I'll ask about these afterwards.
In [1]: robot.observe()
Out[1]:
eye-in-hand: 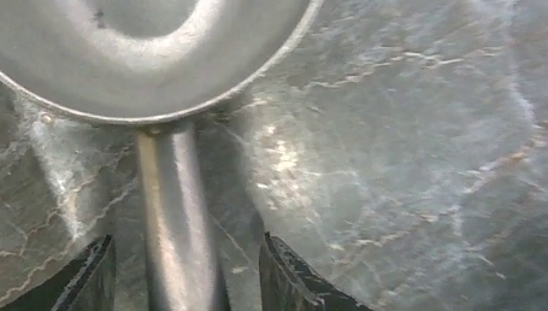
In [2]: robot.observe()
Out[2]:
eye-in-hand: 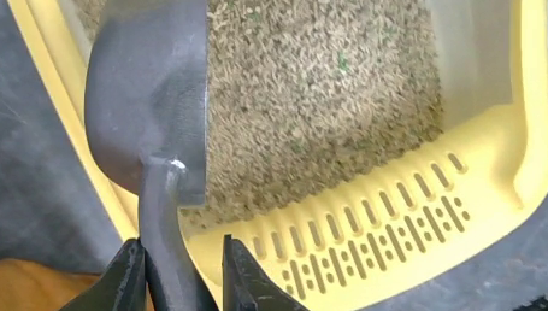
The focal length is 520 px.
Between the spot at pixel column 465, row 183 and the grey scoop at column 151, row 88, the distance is 24 cm.
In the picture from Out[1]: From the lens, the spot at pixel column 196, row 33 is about 14 cm away.
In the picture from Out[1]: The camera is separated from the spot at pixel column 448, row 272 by 17 cm.
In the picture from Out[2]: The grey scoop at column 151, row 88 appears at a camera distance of 15 cm.
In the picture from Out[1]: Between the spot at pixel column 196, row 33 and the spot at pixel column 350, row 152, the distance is 6 cm.
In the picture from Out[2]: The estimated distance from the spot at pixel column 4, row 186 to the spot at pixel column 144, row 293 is 32 cm.
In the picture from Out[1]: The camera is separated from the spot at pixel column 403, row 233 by 17 cm.
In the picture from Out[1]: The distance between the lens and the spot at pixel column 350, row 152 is 16 cm.
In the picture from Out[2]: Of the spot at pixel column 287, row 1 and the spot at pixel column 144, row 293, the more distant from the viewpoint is the spot at pixel column 287, row 1.
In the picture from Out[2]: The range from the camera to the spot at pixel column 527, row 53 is 31 cm.
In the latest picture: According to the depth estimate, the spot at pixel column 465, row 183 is 34 cm from the camera.
